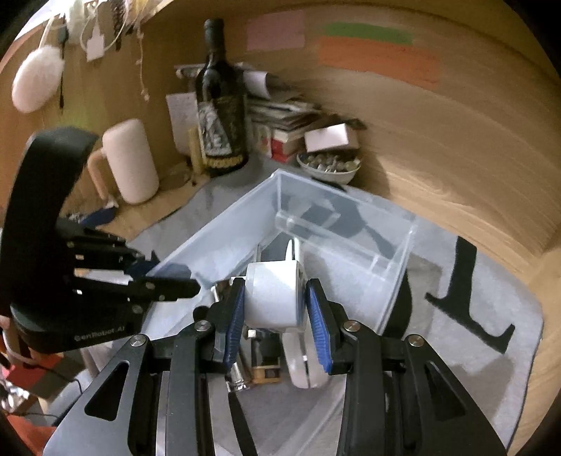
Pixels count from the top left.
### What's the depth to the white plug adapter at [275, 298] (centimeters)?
About 10.5 cm from the camera.

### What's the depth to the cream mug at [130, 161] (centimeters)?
About 29.4 cm from the camera.

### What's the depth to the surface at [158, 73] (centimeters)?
About 30.0 cm from the camera.

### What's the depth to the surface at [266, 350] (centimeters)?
About 15.5 cm from the camera.

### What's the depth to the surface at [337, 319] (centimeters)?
About 8.1 cm from the camera.

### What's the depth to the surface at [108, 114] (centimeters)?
About 27.0 cm from the camera.

